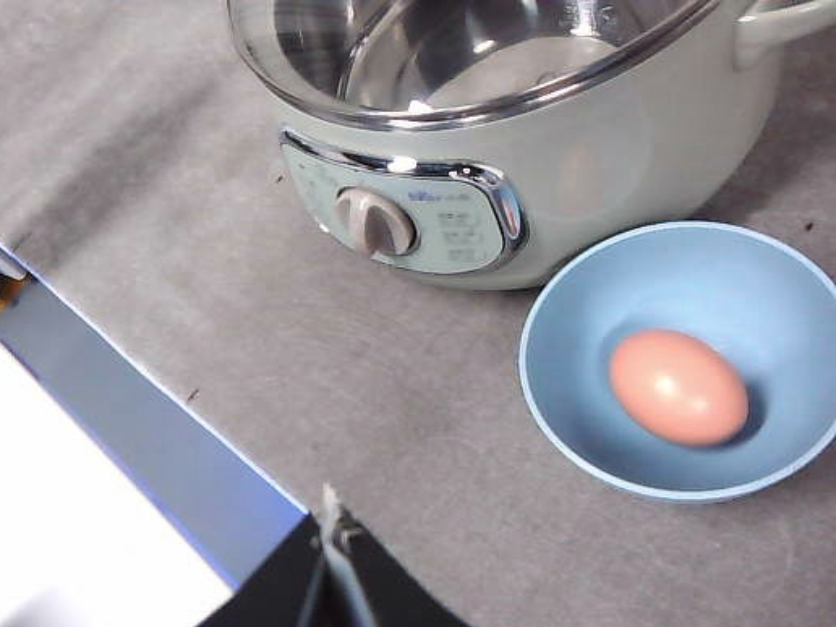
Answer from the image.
Which horizontal direction in the frame leads the brown egg to the knob?
A) left B) right
Answer: A) left
If someone slid the knob over to the brown egg, would it travel up or down in the frame?
A) down B) up
Answer: A) down
If the gripper fingers can only open to 2 centimetres, is the brown egg narrow enough to fit between them?
A) No B) Yes
Answer: A) No
